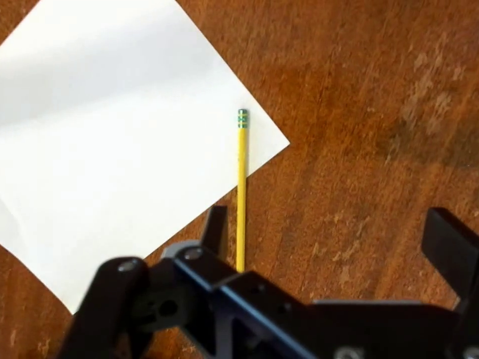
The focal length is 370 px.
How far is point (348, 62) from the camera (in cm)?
29.2
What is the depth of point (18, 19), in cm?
30.3
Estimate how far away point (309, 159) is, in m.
0.313
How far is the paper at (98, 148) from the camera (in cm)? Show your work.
True size ≈ 21.8 cm
Opposite edges: (9, 37), (170, 237)
Size in pixels = √((170 − 9)² + (237 − 37)²) = 257 px
Distance from the camera = focal length × true size / size in pixels = 370 × 21.8 / 257 = 31.4 cm
